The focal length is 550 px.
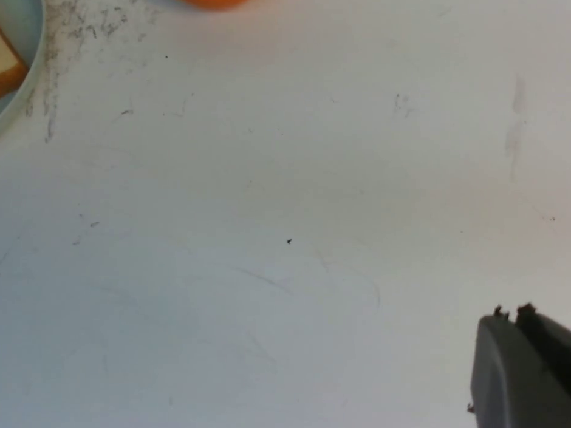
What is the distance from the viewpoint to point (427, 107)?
1.066ft

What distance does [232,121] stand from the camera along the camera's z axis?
0.330 m

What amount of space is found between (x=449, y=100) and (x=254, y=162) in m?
0.121

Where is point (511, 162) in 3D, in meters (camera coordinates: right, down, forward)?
(0.127, -0.029, 0.309)

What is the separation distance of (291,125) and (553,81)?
0.157 m

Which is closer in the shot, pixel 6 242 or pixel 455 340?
pixel 455 340

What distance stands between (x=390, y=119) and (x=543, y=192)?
94 millimetres

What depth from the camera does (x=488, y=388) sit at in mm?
89

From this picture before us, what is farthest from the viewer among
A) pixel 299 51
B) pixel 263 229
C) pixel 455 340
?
pixel 299 51

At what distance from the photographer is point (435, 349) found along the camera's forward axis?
10.85 inches

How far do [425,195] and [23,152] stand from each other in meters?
0.236

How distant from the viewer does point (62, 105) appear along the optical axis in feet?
1.119

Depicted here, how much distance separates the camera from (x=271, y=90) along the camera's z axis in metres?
0.336

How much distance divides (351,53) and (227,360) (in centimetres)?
19.7

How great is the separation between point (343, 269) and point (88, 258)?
139mm

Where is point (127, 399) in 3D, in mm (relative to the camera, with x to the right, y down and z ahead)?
(-79, 93, 278)

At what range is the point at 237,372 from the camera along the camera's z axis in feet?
0.914

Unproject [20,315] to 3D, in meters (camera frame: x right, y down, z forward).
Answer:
(-0.141, 0.054, 0.296)

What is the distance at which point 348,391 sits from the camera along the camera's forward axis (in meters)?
0.272

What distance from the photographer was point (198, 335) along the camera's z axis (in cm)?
28.6

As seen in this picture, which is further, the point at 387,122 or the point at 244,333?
the point at 387,122

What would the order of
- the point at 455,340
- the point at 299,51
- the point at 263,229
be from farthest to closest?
the point at 299,51
the point at 263,229
the point at 455,340

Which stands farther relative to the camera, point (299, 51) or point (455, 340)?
point (299, 51)
